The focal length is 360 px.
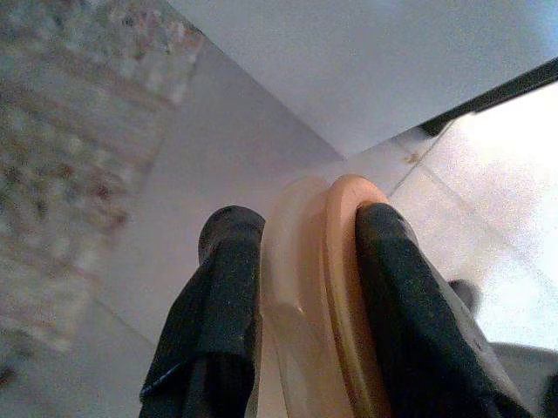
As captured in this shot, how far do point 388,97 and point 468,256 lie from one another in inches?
17.06

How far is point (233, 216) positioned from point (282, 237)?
0.061 feet

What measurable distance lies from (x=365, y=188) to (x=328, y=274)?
0.039 metres

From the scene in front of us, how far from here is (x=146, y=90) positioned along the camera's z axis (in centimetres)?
62.9

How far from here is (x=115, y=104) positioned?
24.66 inches

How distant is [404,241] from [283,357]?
0.109 feet

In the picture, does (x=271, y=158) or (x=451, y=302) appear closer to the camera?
(x=451, y=302)

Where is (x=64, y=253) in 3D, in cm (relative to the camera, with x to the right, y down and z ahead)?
(-39.1, 8.4, 63.1)

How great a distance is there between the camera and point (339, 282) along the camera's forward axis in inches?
2.67

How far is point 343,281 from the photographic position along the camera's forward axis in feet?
0.224

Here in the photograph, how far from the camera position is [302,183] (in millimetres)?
101

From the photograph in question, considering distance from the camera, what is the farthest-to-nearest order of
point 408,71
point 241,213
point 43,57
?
point 43,57
point 408,71
point 241,213

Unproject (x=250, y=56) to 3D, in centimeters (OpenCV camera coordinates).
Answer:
(-4.9, -23.7, 55.2)

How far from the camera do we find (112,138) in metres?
0.629

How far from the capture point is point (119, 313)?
2.094 feet

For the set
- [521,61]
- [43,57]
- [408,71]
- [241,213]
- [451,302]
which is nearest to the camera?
[451,302]

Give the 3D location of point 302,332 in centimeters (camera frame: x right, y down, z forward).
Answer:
(0.4, 2.4, 6.7)

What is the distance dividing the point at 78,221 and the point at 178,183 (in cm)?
19.2

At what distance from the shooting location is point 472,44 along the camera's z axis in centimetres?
23.3

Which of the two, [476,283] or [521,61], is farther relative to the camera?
[476,283]

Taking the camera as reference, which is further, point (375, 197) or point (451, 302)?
point (375, 197)

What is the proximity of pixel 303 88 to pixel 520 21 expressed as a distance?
1.077 feet

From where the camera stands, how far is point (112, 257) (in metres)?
0.636
